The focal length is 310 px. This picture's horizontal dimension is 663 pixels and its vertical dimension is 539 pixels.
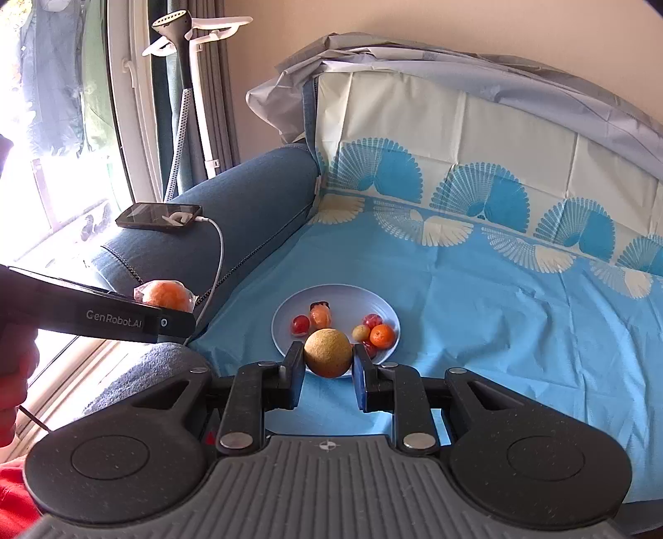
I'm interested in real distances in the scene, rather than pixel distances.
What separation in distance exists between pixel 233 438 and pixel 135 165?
4.319 feet

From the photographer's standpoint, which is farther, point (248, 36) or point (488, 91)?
point (248, 36)

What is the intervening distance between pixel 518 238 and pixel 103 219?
92.51 inches

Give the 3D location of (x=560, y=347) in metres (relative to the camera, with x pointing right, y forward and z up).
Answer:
(0.408, 0.428, -0.123)

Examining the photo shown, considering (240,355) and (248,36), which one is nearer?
(240,355)

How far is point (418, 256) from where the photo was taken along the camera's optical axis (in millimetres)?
662

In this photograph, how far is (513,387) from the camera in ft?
1.244

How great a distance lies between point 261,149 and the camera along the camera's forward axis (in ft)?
3.780

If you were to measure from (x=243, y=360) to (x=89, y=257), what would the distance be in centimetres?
30.3

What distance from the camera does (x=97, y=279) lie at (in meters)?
0.379

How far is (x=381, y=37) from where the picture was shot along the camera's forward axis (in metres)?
0.660

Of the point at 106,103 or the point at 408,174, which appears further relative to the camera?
the point at 106,103

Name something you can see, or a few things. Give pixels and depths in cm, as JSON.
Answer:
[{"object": "pale blue plate", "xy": [352, 300], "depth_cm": 53.8}, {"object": "pear", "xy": [328, 352], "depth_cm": 12.6}, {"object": "light blue sheet", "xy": [476, 314], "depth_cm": 51.3}]

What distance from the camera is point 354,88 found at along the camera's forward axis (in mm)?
725

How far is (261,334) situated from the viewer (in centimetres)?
47.9

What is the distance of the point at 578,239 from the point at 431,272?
18.76 inches

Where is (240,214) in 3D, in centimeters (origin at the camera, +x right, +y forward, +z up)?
(-17.2, 57.9, 12.3)

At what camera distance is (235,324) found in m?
0.485
